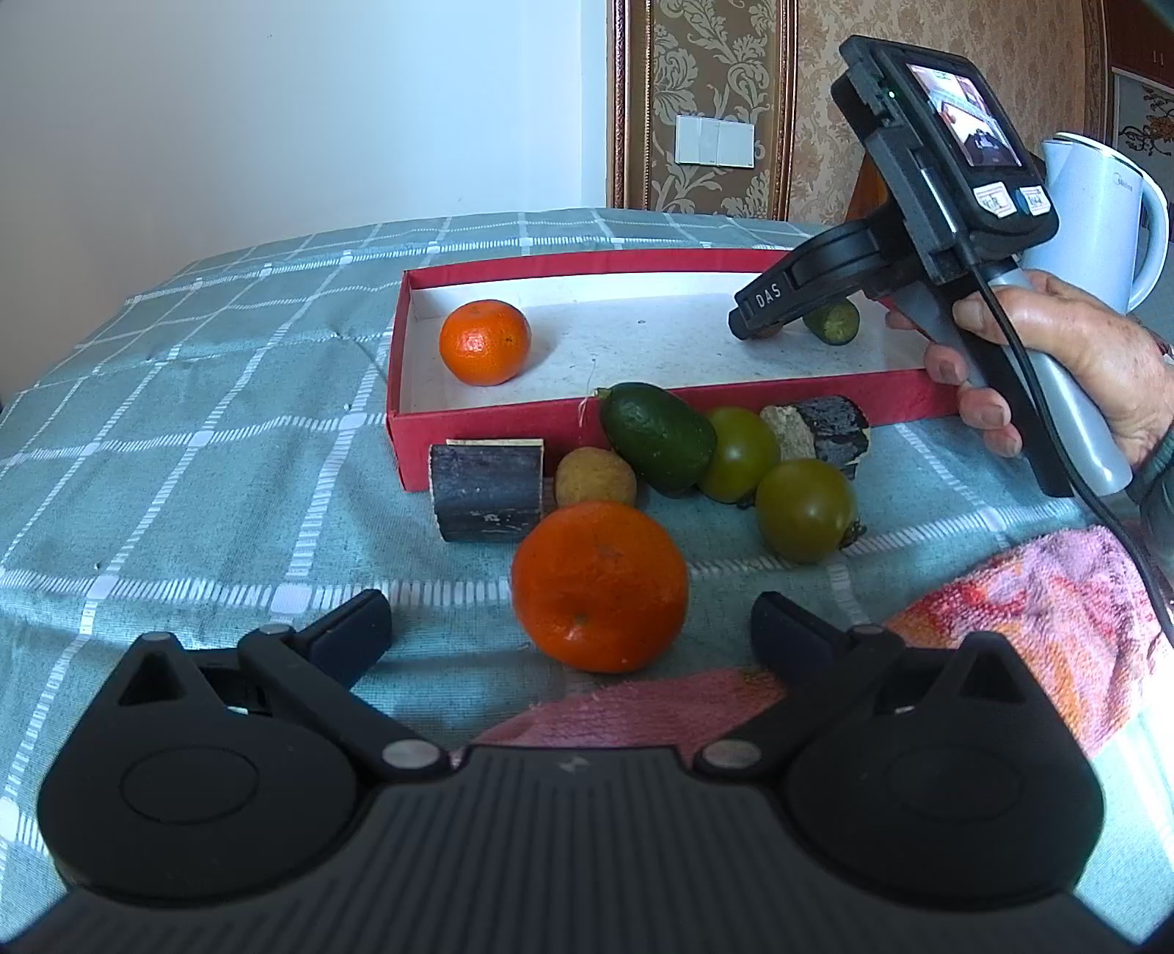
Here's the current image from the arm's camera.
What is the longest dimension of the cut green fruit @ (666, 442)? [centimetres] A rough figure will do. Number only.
4
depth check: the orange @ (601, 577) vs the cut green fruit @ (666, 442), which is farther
cut green fruit
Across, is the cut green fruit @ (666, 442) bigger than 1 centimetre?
Yes.
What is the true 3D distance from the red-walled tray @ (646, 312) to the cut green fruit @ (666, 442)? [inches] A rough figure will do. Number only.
7
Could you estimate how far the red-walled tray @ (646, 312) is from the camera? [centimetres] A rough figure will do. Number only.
34
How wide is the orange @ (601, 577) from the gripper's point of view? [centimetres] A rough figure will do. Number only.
4
